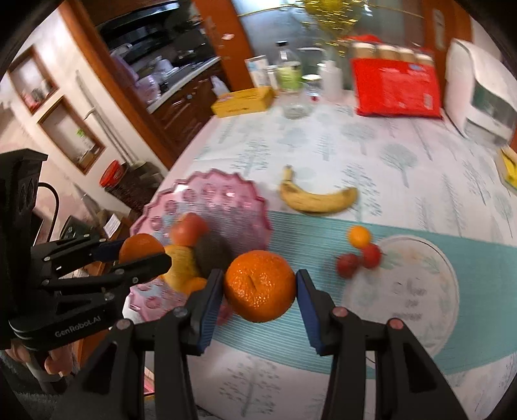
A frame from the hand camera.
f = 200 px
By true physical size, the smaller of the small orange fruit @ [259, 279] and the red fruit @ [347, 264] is the red fruit.
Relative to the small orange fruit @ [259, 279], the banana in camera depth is farther.
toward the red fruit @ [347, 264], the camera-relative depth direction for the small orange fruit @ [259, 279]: farther
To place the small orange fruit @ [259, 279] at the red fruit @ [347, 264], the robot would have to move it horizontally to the right in the image.
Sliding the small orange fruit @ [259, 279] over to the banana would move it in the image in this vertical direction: up.
